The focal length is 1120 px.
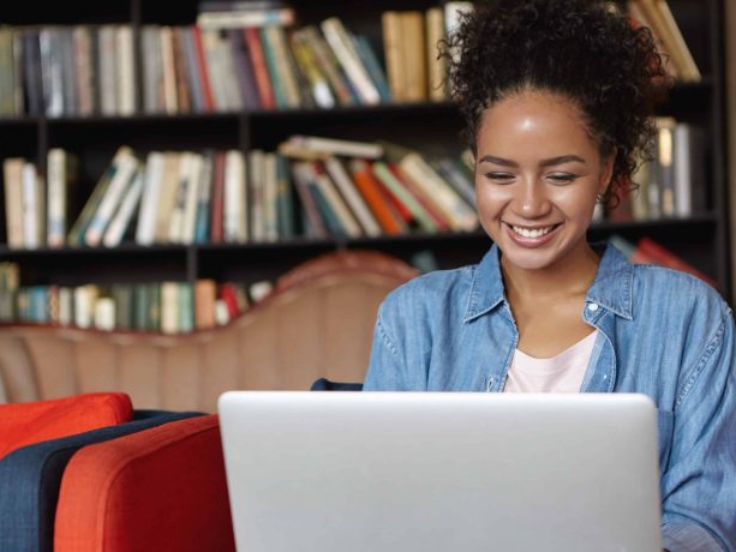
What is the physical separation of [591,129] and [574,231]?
0.13 metres

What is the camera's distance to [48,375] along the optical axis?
8.85 ft

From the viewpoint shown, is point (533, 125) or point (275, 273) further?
point (275, 273)

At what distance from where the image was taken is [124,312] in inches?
131

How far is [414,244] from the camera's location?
10.9ft

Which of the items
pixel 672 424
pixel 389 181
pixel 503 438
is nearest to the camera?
pixel 503 438

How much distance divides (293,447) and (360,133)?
2601 millimetres

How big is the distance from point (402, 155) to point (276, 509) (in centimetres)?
246

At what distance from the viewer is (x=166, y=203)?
128 inches

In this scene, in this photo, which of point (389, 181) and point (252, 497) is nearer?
point (252, 497)

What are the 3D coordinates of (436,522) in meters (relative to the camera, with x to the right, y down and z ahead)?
(0.06, 0.21, 0.93)

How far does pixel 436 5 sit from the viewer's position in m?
3.42

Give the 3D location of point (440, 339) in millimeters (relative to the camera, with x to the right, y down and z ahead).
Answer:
(97, 85, 1506)

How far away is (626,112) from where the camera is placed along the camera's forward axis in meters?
1.49

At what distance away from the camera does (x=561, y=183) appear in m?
1.40

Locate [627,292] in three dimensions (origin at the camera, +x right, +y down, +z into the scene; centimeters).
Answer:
(34, 2, 144)

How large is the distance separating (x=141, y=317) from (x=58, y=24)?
1018 millimetres

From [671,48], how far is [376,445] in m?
2.46

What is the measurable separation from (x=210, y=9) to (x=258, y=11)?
0.48 ft

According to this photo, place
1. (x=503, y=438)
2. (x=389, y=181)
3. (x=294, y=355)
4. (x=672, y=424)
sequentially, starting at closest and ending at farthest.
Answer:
(x=503, y=438) < (x=672, y=424) < (x=294, y=355) < (x=389, y=181)

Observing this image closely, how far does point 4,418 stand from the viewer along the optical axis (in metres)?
1.70

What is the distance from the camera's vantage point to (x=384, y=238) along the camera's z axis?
316 centimetres

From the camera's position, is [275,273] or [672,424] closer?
[672,424]
